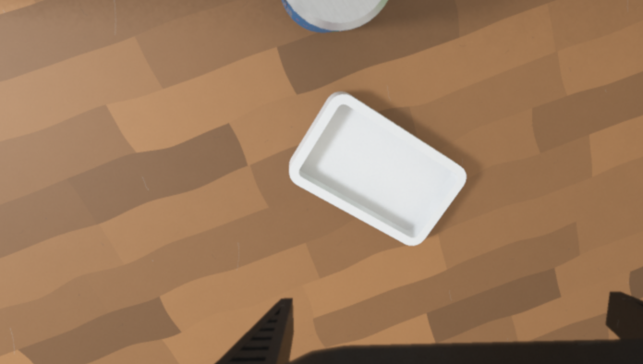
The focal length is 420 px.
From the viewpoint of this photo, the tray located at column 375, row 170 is 39.1 cm away.
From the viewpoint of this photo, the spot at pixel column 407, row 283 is 43.7 cm away.
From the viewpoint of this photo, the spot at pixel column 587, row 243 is 43.9 cm away.
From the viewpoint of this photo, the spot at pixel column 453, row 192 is 38.5 cm away.
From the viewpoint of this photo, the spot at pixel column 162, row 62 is 35.1 cm away.
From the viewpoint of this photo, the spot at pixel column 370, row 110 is 35.4 cm away.
